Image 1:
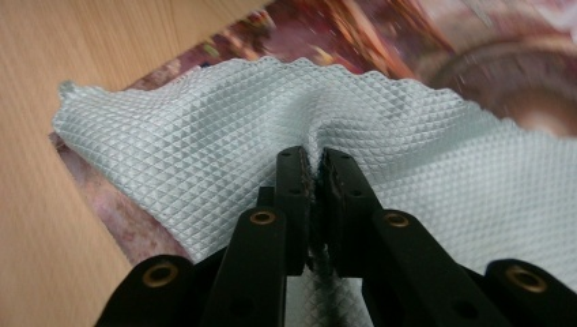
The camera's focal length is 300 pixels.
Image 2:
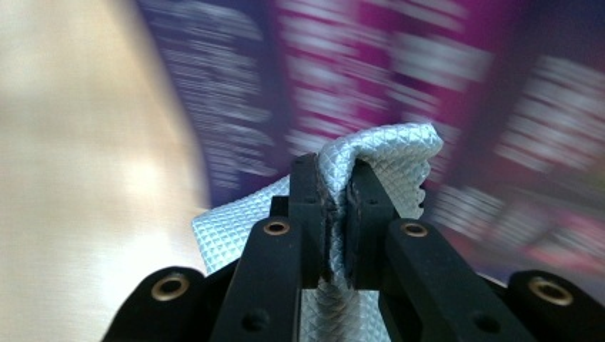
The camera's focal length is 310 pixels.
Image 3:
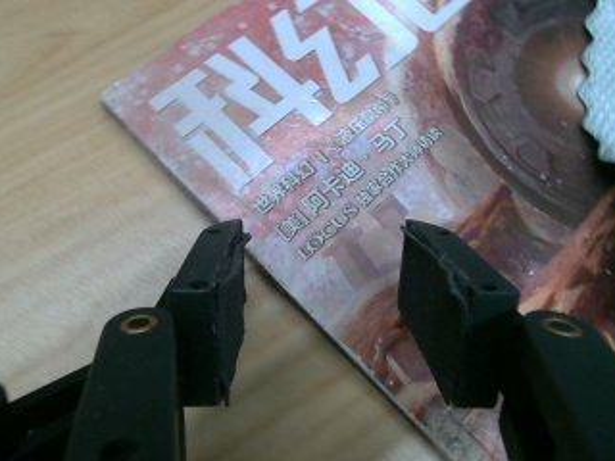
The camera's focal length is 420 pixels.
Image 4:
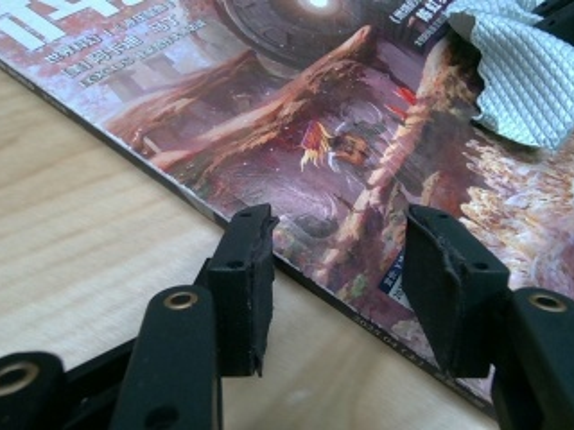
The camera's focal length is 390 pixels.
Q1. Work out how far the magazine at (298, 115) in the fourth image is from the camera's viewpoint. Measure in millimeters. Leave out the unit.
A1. 134

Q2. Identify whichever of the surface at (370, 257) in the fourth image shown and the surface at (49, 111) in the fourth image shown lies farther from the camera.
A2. surface at (49, 111) in the fourth image shown

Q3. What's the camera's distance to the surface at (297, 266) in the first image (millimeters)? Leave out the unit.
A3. 77

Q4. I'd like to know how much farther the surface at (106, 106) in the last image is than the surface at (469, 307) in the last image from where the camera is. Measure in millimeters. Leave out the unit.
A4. 66

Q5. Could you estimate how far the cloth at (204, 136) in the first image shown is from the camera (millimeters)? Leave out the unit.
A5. 97

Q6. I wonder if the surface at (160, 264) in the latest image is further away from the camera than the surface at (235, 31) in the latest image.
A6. No.

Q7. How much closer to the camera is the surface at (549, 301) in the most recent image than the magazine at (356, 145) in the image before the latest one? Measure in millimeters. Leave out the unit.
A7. 69

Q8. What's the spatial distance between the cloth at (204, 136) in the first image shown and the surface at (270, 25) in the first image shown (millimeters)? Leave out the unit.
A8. 70

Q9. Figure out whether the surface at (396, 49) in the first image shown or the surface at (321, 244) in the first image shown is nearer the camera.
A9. surface at (321, 244) in the first image shown

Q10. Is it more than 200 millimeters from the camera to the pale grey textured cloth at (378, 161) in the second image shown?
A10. No.

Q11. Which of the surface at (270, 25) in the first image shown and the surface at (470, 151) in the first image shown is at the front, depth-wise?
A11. surface at (470, 151) in the first image shown

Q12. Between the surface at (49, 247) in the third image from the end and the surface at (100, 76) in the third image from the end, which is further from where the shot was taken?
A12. surface at (100, 76) in the third image from the end

